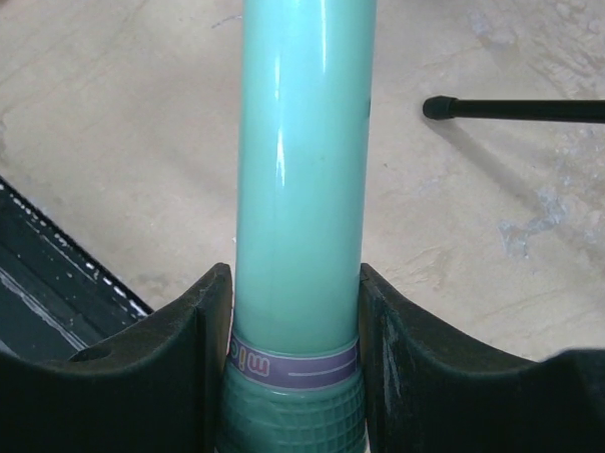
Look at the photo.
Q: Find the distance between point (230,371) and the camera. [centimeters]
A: About 11.6 cm.
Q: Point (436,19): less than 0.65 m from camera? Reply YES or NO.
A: YES.
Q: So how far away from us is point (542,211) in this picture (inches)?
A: About 13.7 in.
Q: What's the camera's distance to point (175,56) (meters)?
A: About 0.366 m.
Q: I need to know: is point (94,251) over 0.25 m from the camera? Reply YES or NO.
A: YES.
